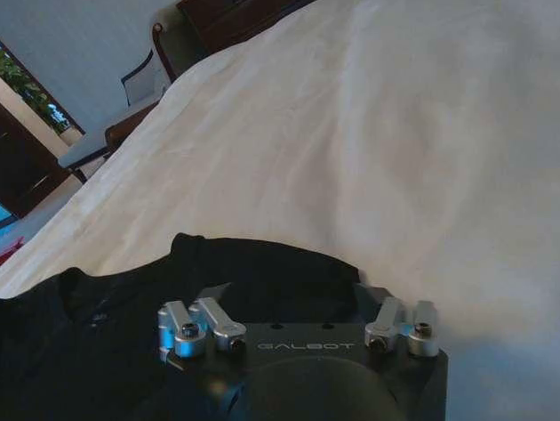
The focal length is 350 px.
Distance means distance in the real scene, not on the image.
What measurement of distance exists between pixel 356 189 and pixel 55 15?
13.119ft

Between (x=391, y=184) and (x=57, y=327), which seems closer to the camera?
(x=391, y=184)

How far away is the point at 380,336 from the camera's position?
12.1cm

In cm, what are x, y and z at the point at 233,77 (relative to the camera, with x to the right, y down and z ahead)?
(-10.4, -29.5, 77.6)

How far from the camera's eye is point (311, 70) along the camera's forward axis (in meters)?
0.541

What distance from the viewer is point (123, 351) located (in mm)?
265

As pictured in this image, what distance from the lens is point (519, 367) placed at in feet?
0.469

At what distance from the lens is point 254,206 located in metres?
0.328

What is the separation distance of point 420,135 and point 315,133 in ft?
0.409

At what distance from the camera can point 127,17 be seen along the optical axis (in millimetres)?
3072

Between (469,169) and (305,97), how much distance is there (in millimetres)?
284

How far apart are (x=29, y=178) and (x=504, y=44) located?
4.985 meters

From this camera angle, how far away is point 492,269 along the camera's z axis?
0.581 feet

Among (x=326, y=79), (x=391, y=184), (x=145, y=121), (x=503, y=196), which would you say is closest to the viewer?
(x=503, y=196)

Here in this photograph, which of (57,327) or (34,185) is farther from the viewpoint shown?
(34,185)

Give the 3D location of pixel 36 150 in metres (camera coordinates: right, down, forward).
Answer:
(-3.017, -0.738, 4.244)

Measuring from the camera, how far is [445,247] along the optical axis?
0.199 meters

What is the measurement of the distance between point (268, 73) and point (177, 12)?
234.3cm

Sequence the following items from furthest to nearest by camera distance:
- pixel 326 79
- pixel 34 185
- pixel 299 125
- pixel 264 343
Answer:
pixel 34 185 > pixel 326 79 > pixel 299 125 > pixel 264 343

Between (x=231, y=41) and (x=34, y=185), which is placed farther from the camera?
(x=34, y=185)

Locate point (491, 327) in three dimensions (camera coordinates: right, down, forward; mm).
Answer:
(97, 54, 159)

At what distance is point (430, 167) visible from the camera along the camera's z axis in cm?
24.9

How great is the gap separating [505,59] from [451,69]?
4.3 centimetres
